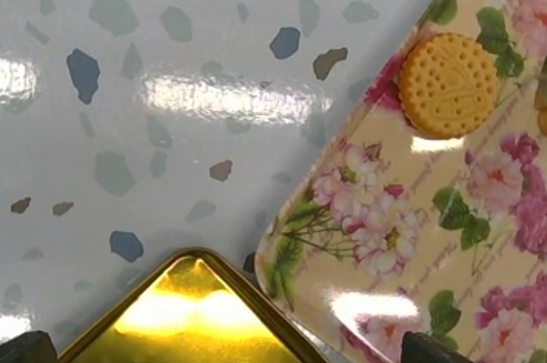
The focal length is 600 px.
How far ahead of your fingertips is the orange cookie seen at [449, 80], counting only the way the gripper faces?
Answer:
157 millimeters.
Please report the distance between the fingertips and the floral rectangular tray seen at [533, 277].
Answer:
223 millimeters.
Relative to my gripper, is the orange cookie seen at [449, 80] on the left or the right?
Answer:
Right.
